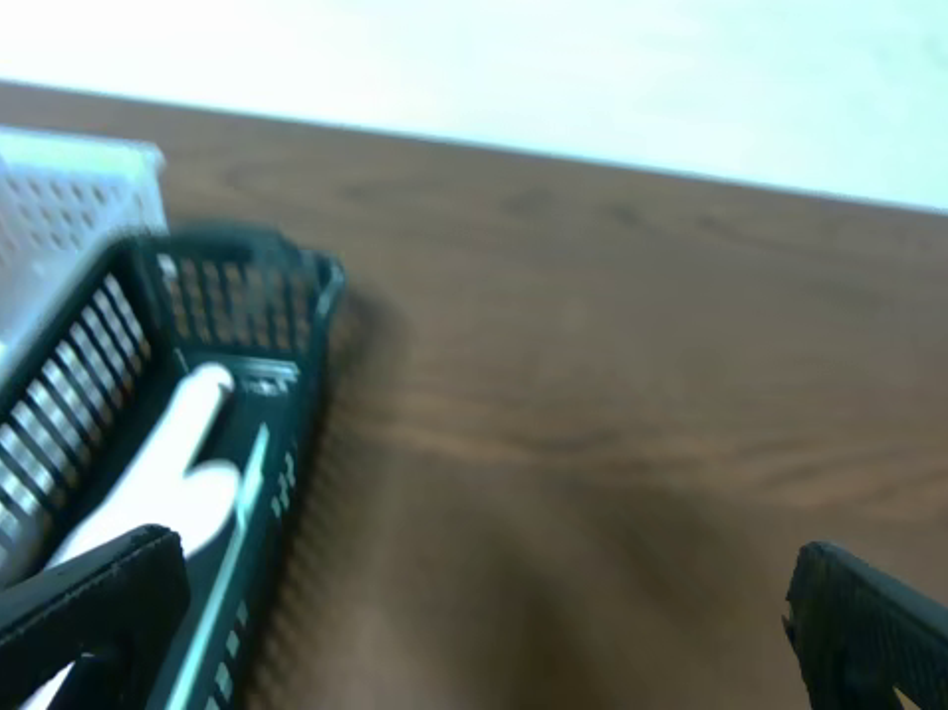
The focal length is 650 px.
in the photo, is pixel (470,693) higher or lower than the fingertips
Lower.

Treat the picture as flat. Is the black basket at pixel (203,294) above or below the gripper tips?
Above.

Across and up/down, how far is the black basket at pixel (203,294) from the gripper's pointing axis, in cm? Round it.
16 centimetres left and 5 centimetres down.

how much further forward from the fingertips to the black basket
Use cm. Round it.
27 centimetres.

